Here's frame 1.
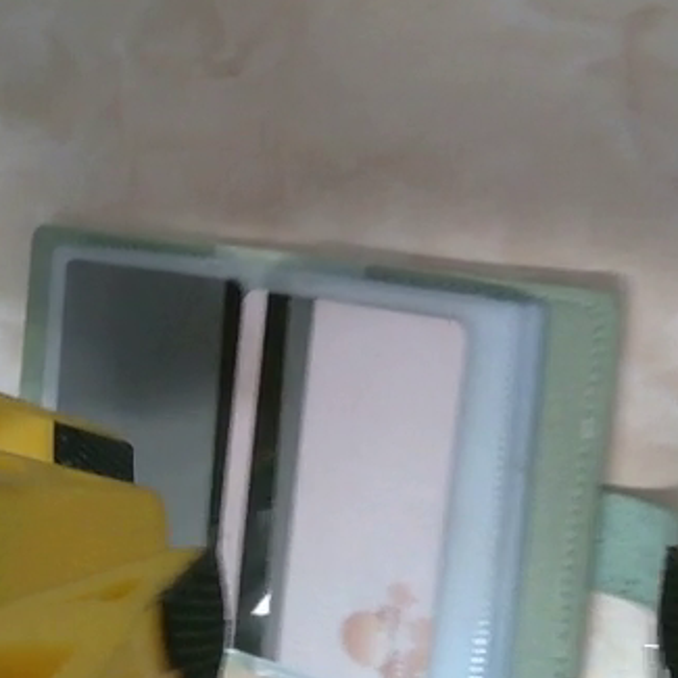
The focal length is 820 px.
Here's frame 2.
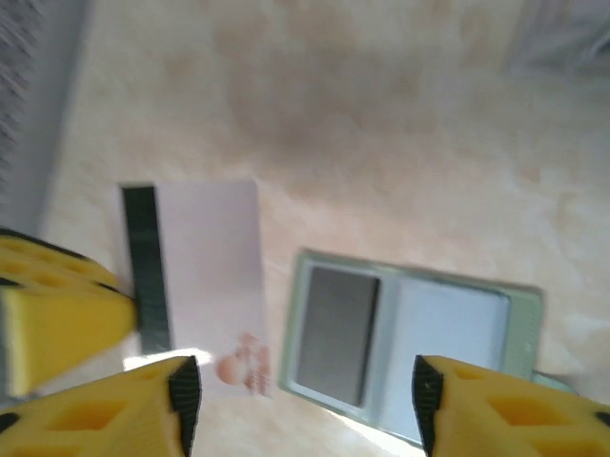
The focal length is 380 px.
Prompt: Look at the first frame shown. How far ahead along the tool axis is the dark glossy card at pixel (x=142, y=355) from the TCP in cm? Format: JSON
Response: {"answer_cm": 11}

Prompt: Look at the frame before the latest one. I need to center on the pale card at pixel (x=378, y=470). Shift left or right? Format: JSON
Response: {"answer": "left"}

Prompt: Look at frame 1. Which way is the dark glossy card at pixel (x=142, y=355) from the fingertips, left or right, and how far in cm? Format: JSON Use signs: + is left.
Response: {"left_cm": 8}

